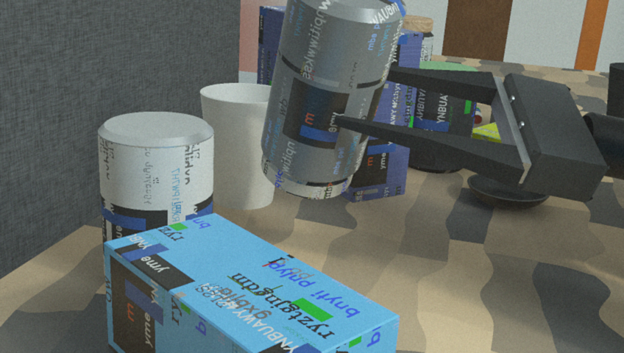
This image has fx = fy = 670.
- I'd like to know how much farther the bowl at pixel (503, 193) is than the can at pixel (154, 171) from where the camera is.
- 256 mm farther.
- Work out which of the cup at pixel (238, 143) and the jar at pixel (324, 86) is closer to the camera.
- The jar, I think.
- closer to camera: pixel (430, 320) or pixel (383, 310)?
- Pixel (383, 310) is closer to the camera.
